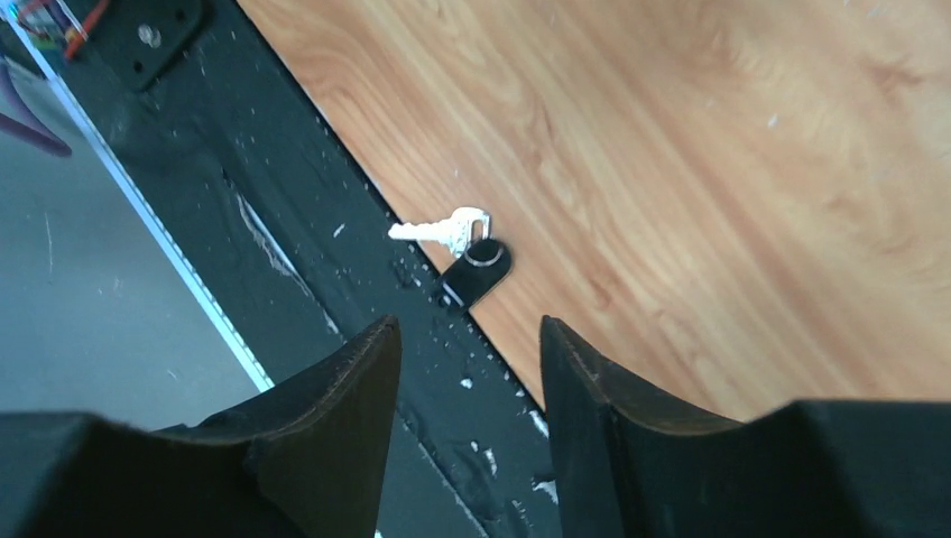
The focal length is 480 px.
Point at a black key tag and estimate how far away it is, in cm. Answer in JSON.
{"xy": [473, 275], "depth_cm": 24.1}
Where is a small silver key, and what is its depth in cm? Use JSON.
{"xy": [450, 232], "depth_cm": 24.4}
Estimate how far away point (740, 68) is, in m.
0.205
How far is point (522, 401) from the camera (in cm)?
24.4
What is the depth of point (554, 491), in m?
0.243
